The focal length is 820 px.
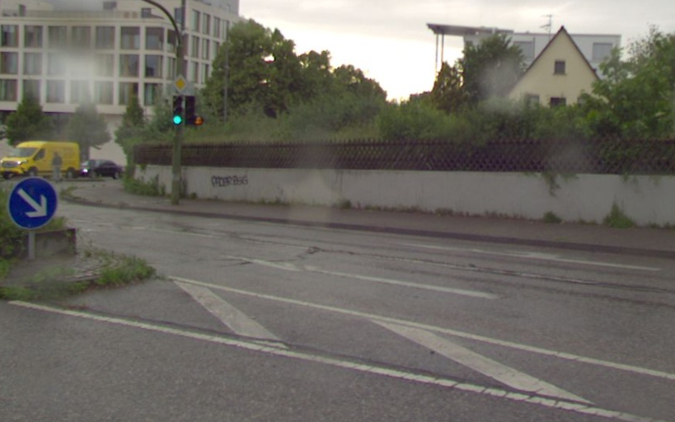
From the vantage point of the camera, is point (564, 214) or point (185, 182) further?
point (185, 182)

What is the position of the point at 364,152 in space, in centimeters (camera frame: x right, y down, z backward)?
(70, -140, -2037)

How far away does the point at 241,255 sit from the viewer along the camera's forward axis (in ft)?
41.2

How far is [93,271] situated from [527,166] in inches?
419

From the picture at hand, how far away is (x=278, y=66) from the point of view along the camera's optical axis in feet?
188

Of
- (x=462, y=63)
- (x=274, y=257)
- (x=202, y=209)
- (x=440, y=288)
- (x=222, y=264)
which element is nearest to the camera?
(x=222, y=264)

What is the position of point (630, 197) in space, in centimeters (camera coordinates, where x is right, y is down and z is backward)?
(547, -24, -1502)

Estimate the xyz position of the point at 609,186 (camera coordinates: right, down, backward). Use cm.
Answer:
(518, -44, -1532)

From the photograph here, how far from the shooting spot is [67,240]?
1037 centimetres

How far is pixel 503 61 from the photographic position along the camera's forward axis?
245ft

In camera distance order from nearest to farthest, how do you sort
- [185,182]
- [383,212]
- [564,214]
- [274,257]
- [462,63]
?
[274,257] < [564,214] < [383,212] < [185,182] < [462,63]

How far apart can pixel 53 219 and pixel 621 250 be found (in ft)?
26.7

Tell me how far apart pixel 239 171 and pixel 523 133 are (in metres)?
9.85

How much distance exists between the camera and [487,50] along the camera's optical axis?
2898 inches

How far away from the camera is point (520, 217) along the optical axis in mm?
16824

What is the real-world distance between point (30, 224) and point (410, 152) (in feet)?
35.3

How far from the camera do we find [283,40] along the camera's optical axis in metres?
59.4

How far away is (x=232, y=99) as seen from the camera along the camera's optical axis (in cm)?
5783

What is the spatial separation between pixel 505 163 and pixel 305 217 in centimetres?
514

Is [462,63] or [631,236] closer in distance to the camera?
[631,236]

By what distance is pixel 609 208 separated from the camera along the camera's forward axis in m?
15.4

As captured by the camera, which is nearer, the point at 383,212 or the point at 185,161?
the point at 383,212

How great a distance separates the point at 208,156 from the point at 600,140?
1342cm
